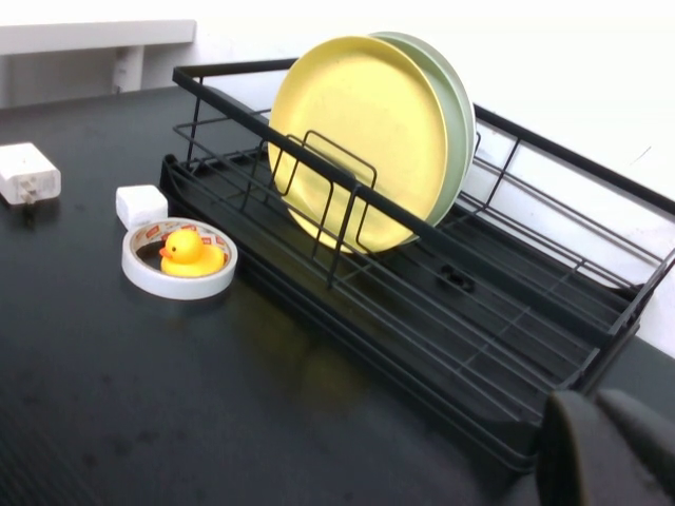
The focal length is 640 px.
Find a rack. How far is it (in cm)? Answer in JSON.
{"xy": [490, 313], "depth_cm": 58.1}
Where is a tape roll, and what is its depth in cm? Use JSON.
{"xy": [151, 279], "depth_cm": 49.7}
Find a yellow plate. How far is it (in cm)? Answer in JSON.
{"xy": [354, 90], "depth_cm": 57.9}
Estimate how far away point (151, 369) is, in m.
0.436
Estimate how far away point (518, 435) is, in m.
0.444
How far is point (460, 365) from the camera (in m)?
0.503
